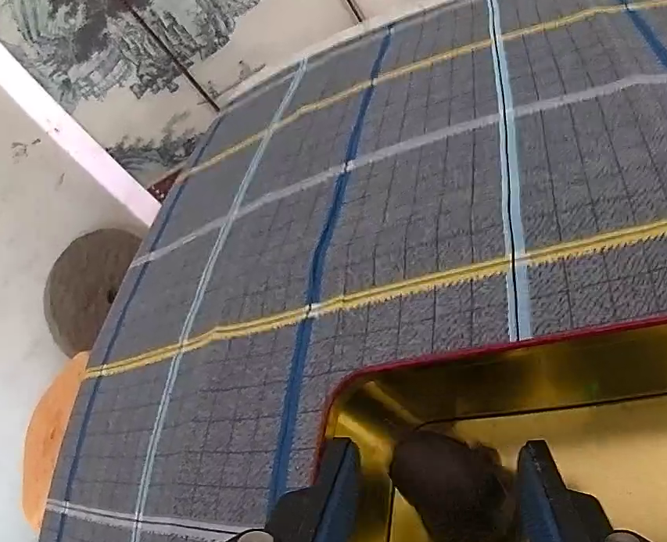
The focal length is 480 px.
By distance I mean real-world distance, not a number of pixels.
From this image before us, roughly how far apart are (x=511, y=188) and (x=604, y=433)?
12.5 centimetres

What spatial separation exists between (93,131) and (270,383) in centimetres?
155.2

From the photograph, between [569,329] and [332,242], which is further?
[332,242]

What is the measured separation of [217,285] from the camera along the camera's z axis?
0.304 m

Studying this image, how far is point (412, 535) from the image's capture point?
14.2cm

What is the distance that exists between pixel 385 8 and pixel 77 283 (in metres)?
1.164

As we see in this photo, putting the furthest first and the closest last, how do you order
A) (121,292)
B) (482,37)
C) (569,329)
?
(121,292) > (482,37) > (569,329)

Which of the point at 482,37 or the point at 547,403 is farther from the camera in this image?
the point at 482,37

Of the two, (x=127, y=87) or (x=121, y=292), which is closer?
(x=121, y=292)

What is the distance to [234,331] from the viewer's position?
26.6cm

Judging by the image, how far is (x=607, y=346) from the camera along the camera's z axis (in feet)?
0.331

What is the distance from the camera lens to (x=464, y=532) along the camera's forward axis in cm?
11.3

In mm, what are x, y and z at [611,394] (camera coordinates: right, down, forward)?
(82, 36, 122)

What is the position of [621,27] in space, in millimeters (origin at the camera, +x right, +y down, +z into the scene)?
(179, -171, 249)

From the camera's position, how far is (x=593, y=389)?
121 mm

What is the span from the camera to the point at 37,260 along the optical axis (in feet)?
4.415

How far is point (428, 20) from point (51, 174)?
58.03 inches

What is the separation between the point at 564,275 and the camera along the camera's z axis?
168mm

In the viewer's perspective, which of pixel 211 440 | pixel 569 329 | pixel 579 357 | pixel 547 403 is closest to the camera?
pixel 579 357

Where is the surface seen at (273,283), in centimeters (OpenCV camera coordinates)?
(-3.4, 0.7, 27.0)

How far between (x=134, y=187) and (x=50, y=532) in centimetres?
151.1

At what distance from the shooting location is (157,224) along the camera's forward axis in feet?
1.443

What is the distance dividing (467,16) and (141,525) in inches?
17.45
